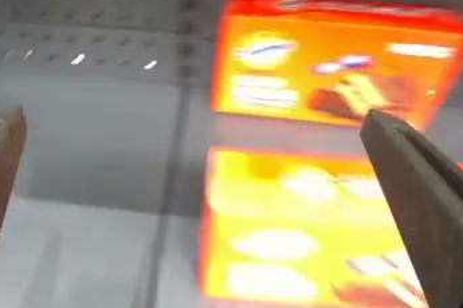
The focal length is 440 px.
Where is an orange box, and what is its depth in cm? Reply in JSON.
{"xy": [324, 59], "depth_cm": 35.0}
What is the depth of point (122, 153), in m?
0.379
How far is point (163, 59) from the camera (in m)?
0.410
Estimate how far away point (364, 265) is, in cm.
24.2
